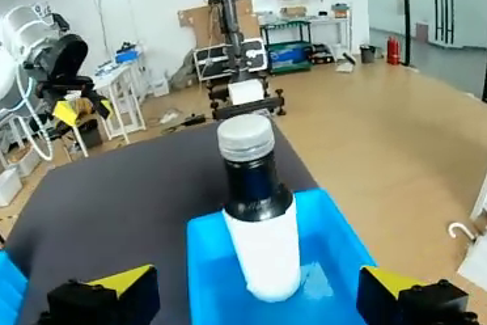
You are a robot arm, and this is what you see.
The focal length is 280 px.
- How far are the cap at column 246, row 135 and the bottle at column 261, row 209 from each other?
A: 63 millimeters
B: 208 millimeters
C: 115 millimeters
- A
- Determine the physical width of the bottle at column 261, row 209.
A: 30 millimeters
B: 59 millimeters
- B
